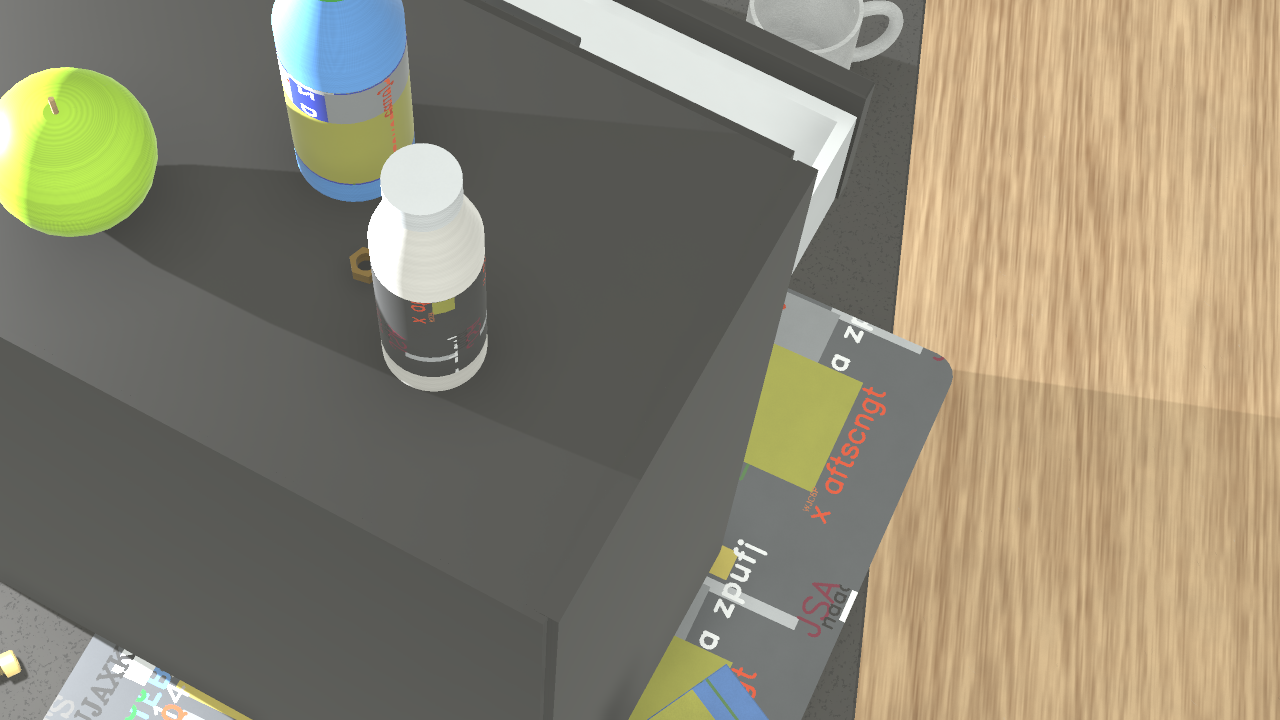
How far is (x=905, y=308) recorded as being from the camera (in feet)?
7.29

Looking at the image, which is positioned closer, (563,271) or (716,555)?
(563,271)

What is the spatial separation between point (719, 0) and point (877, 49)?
129mm

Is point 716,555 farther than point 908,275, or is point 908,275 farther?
point 908,275

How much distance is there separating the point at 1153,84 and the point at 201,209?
1614mm

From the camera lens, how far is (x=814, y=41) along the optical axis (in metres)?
1.59

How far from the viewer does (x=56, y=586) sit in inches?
51.66

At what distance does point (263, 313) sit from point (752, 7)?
2.140 ft

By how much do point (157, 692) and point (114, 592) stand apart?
14.7cm

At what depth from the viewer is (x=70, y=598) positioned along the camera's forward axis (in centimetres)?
132.2

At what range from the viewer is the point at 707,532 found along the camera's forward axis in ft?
4.19

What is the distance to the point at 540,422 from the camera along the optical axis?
2.971 ft

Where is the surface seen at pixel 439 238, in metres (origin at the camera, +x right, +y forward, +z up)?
(-0.074, 0.802, 0.045)

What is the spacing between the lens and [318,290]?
926 mm

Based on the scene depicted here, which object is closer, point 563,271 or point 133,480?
point 563,271

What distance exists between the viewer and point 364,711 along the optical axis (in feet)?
3.86

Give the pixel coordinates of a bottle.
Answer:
(428, 270)

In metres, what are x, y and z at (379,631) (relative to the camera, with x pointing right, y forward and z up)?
(-0.122, 1.011, -0.127)
